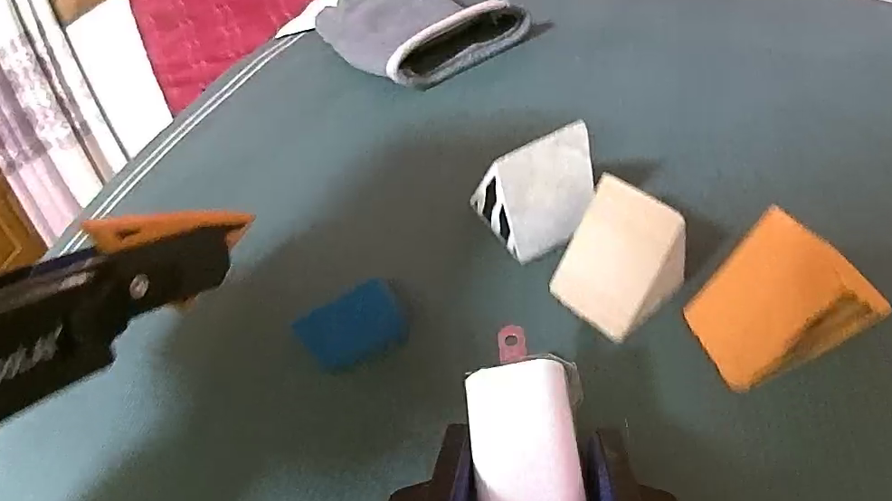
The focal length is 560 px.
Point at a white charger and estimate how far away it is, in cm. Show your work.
Location: (519, 404)
Edge pixels: (474, 466), (577, 449)
Apparent span = sqrt((577 - 474)**2 + (466 - 449)**2) = 104 px
Real span ~ 2.0 cm
Depth = focal length * real span / apparent span = 560 * 2.0 / 104 = 10.8 cm
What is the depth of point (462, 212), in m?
0.20
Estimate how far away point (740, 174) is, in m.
0.19
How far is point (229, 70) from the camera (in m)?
0.39
